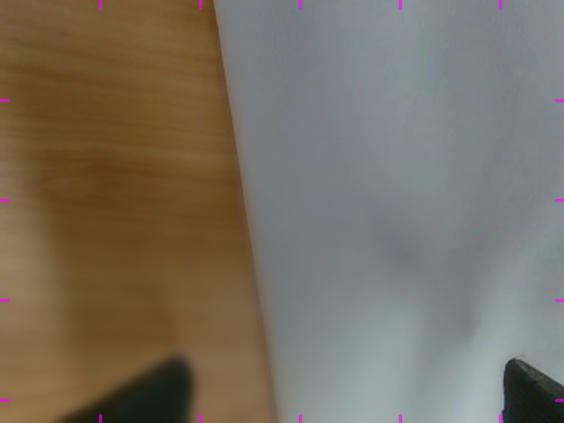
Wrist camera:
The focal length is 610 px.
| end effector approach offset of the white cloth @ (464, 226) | 4.1 centimeters |
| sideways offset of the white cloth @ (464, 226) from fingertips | Right by 3.2 centimeters |
